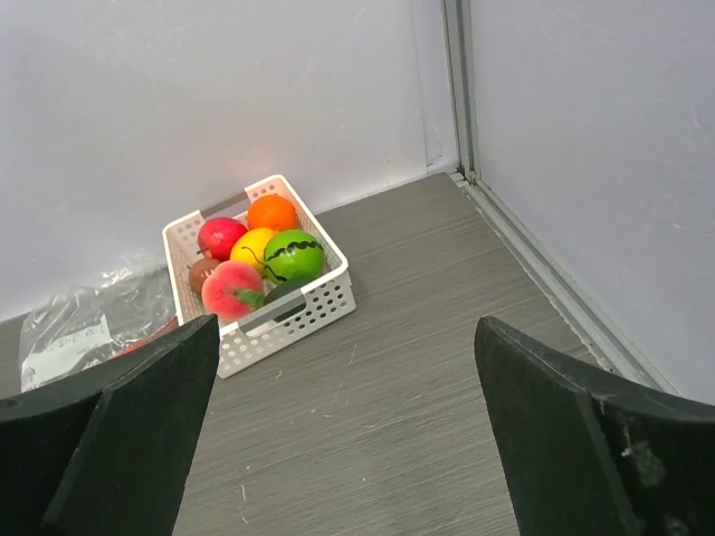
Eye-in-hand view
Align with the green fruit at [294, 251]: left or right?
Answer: Left.
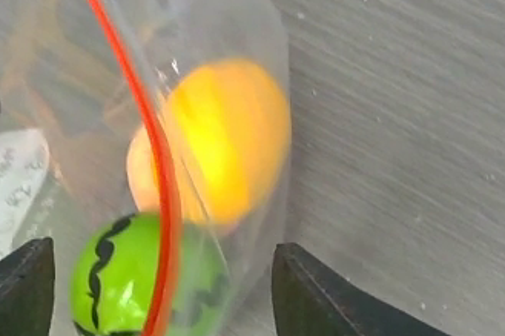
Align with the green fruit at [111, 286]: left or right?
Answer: Left.
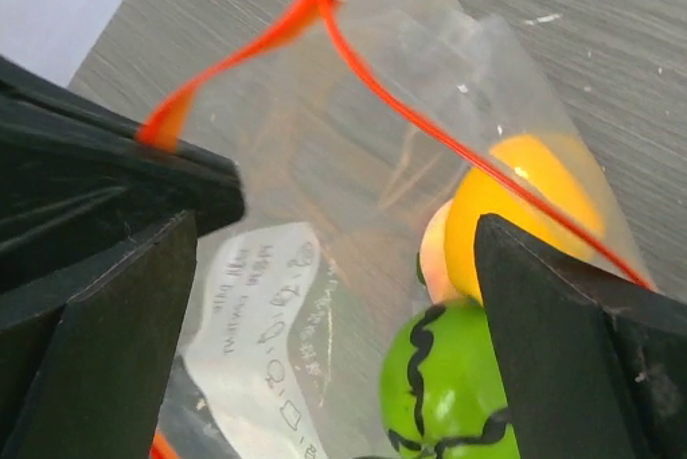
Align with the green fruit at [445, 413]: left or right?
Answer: Right.
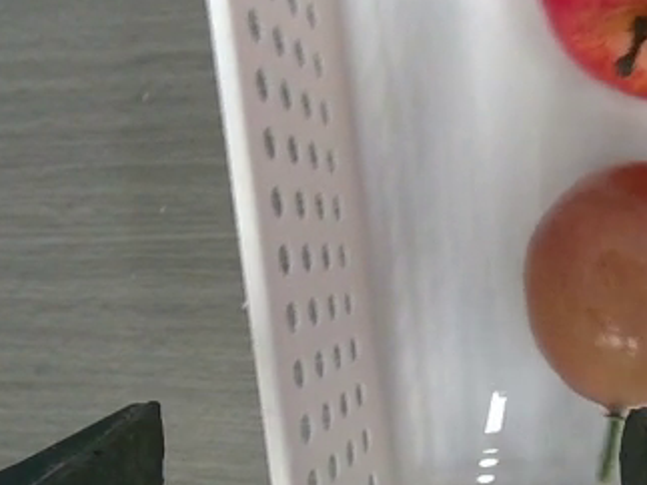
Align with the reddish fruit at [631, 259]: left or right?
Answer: Right.
